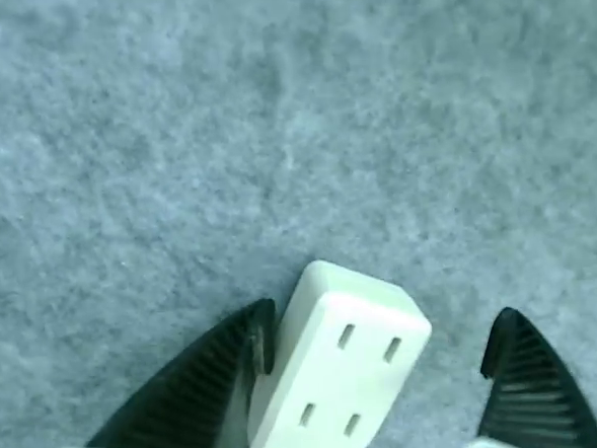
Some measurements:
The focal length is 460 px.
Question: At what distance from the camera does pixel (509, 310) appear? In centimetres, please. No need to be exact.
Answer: roughly 11 cm

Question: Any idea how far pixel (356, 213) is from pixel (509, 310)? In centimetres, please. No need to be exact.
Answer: roughly 5 cm

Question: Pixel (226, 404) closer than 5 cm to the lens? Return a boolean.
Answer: false

